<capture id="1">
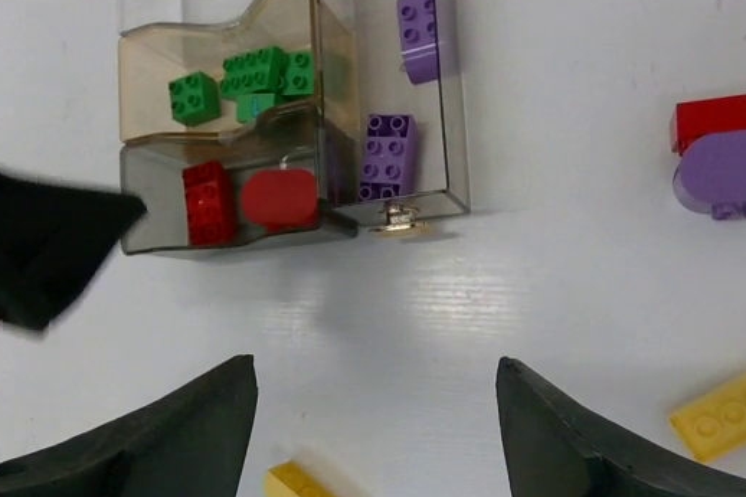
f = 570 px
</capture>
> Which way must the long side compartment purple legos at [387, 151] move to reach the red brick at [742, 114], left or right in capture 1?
right
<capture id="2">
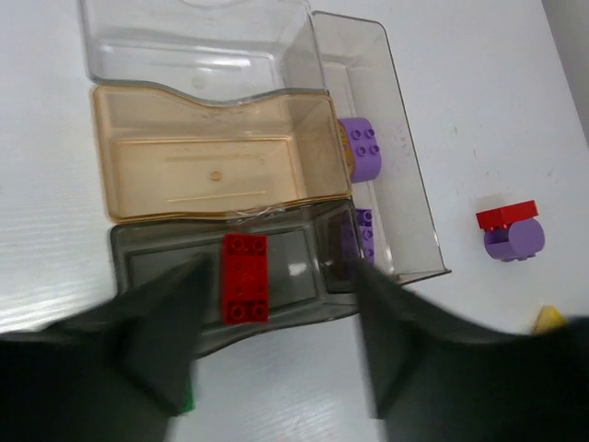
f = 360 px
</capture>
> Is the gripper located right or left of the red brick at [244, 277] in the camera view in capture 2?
right
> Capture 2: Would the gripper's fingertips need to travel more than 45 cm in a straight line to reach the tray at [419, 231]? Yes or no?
no
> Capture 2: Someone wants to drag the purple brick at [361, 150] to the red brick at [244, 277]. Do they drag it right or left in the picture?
left
